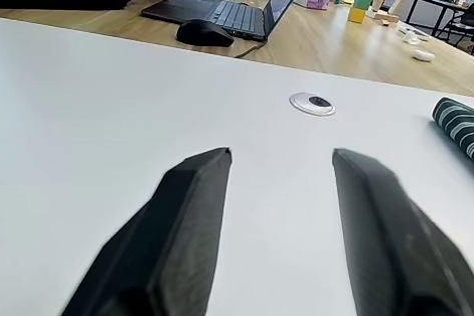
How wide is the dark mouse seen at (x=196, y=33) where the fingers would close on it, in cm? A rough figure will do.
roughly 4 cm

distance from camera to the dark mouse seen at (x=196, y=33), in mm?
roughly 486 mm

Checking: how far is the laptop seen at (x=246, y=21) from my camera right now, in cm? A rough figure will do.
roughly 64 cm

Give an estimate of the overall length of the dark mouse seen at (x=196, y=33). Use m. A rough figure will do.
roughly 0.08 m

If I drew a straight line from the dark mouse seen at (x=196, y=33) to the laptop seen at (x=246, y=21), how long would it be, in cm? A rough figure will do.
roughly 18 cm

